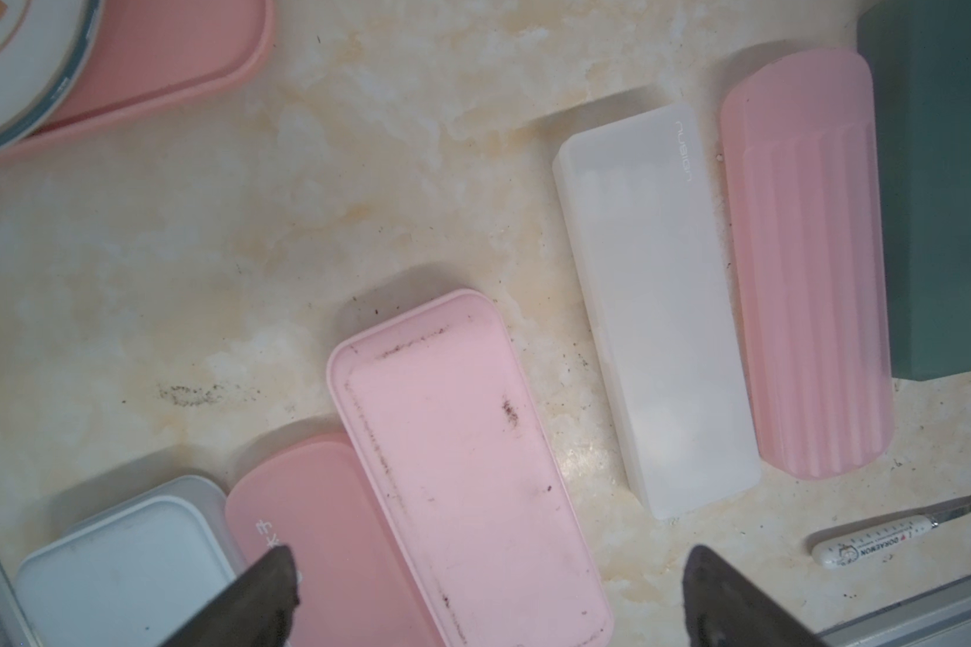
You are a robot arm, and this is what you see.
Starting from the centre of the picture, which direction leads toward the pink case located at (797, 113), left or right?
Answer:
Right.
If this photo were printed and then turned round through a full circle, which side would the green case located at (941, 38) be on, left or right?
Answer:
Right.
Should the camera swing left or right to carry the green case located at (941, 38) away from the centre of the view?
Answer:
Left.
